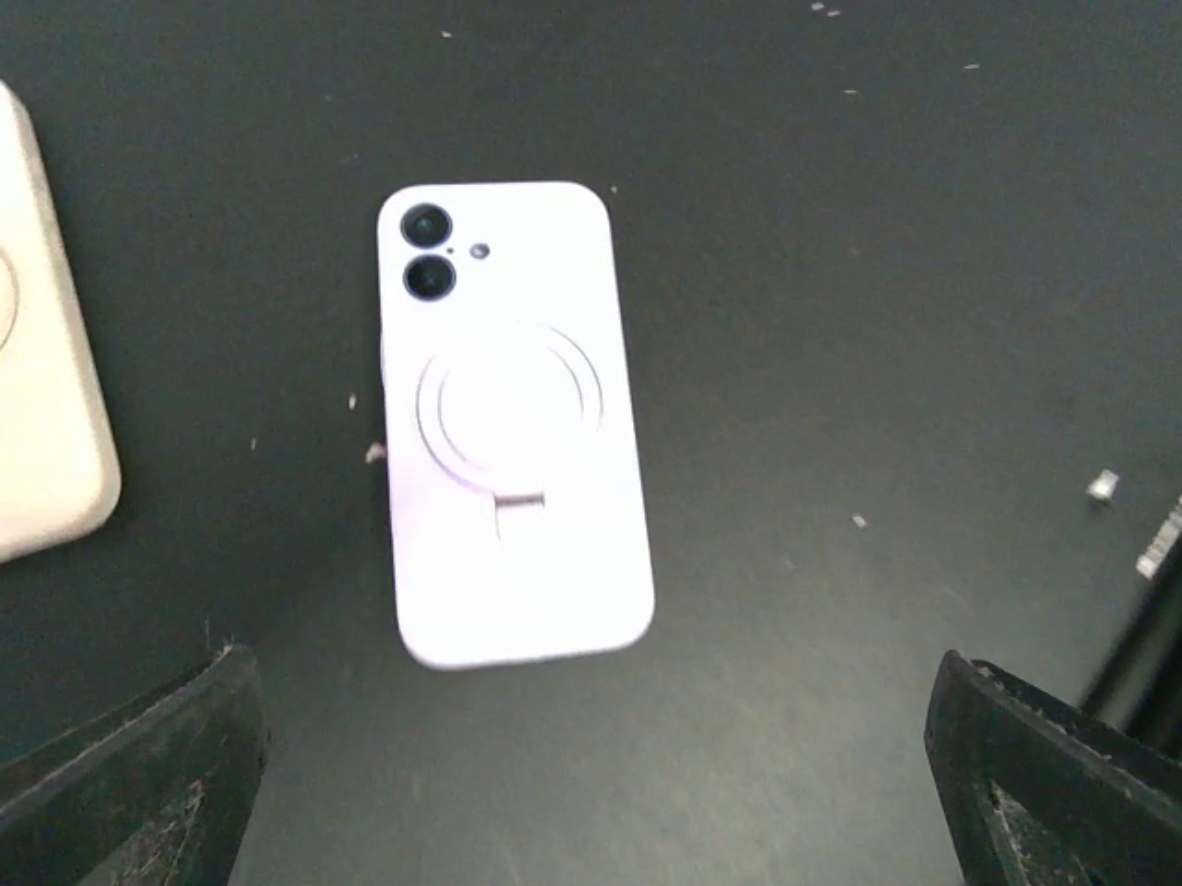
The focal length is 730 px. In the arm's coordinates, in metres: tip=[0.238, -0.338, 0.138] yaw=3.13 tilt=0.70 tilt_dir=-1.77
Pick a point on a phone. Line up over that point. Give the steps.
Phone: at (523, 563)
Where the gripper would land: (534, 657)
Error right in the image: about -0.004 m
Error up in the image: about 0.027 m
Image right, in the arm's axes = (cos(yaw), sin(yaw)) = (cos(3.13), sin(3.13)) = (-1.000, 0.012)
Image up, in the arm's axes = (-sin(yaw), cos(yaw)) = (-0.012, -1.000)
Move = error right * image right + error up * image up = -0.004 * (-1.000, 0.012) + 0.027 * (-0.012, -1.000) = (0.004, -0.027) m
Target = tip + move = (0.238, -0.338) + (0.004, -0.027) = (0.242, -0.365) m
Distance to move = sqrt(0.004^2 + (-0.027)^2) = 0.027 m
Lined up before moving (within 0.02 m)? 0.027 >= 0.02, so no
